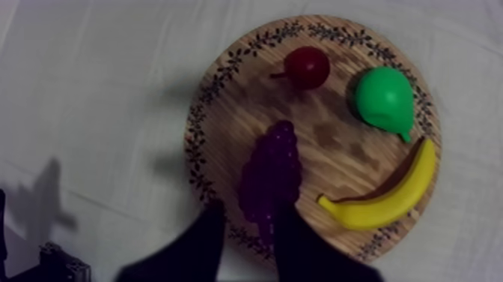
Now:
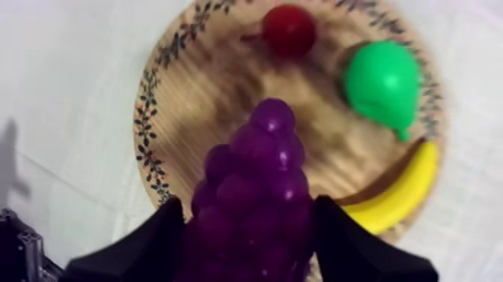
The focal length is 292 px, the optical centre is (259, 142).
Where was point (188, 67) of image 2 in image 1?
[228, 102]
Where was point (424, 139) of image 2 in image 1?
[423, 138]
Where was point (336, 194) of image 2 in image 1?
[359, 192]
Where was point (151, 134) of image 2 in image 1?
[201, 160]
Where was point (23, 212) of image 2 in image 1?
[68, 244]
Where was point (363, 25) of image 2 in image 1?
[364, 55]
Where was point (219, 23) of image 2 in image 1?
[250, 65]
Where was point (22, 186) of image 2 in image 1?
[67, 219]
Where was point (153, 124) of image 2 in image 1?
[202, 151]
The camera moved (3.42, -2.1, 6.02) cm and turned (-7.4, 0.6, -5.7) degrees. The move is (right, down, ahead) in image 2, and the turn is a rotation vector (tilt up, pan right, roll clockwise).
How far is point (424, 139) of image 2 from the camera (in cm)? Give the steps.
Match in image 1: (423, 138)
Lens distortion: too large to triangulate
Depth ≈ 24.3 cm
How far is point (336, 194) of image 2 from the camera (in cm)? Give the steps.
Match in image 1: (359, 192)
Lens distortion: too large to triangulate
Depth ≈ 26.3 cm
